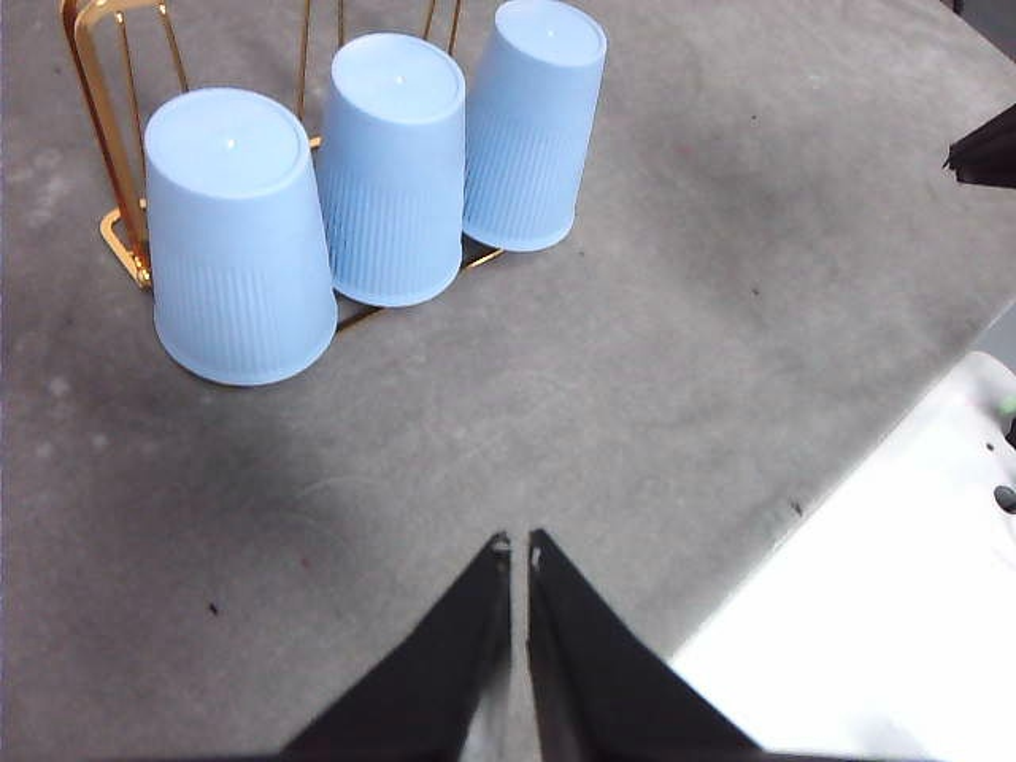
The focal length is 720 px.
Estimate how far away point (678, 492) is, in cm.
41.6
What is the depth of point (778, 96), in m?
0.64
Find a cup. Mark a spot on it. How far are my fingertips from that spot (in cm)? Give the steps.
Where the fingertips would meet: at (525, 554), depth ≈ 12.3 cm
Cup: at (245, 300), depth ≈ 29.0 cm
Forward = object depth − fingertip depth = 29.0 − 12.3 = 16.7 cm
Right of the fingertips ≈ -11.1 cm
Down from the fingertips ≈ -6.2 cm
Total distance = √(forward² + right² + down²) = √(16.7² + (-11.1)² + (-6.2)²) = 21.0 cm
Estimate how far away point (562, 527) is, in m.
0.39
